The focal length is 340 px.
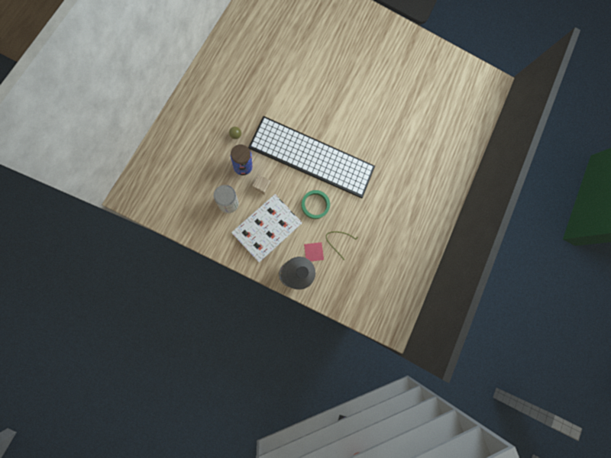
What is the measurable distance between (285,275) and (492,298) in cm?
163.8

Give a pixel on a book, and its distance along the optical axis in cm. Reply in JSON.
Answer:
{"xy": [266, 227], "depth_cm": 112.3}

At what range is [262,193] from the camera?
114.3 cm

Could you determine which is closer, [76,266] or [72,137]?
[72,137]

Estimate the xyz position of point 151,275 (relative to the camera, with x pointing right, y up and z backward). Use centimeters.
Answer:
(-81.4, -24.8, -178.9)

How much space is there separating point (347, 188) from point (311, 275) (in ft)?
1.374

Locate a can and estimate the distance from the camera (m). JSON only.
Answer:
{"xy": [226, 198], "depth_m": 1.015}

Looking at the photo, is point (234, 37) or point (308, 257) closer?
point (308, 257)

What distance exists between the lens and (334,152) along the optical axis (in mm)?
1191

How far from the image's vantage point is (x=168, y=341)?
1752 mm

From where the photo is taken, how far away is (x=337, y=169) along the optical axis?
1.186 meters

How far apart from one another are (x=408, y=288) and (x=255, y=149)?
0.713 m

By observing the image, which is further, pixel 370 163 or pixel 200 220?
pixel 370 163

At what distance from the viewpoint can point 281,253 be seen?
1133 millimetres

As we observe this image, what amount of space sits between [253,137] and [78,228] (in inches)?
48.25

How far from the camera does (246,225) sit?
1.116 m

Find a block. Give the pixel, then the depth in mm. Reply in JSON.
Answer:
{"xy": [261, 185], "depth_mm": 1113}

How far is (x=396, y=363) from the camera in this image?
6.165ft

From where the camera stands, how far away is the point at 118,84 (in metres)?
0.890

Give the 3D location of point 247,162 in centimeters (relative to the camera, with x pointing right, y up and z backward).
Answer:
(-18.2, 20.5, -105.2)
